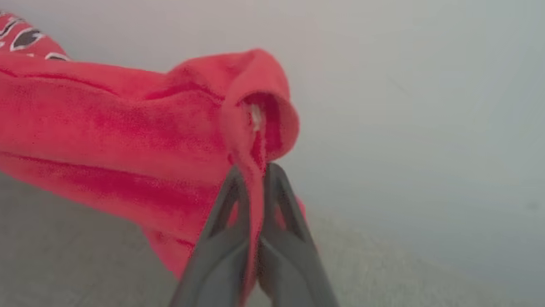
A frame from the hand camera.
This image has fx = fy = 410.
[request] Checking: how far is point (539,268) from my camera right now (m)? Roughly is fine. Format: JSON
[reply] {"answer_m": 0.42}
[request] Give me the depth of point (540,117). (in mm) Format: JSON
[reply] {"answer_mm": 299}
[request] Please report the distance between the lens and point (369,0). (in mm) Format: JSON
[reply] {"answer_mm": 265}
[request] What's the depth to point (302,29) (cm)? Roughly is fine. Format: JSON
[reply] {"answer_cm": 29}
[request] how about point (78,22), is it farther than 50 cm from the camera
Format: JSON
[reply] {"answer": false}
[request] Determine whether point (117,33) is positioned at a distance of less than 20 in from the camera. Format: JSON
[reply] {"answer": true}
